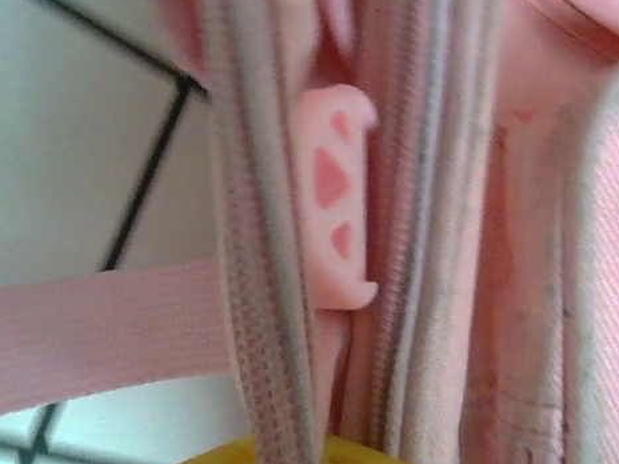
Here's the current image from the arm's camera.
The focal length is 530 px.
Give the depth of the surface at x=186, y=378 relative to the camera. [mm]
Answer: Approx. 139 millimetres
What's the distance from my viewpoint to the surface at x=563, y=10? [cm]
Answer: Approx. 17.4 centimetres
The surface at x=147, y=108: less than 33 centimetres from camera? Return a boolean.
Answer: True
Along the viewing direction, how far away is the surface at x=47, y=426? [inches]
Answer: Approx. 4.7 inches
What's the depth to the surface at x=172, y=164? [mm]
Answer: Approx. 137 millimetres
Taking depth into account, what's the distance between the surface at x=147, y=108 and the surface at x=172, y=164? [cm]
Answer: Approx. 1.5 centimetres
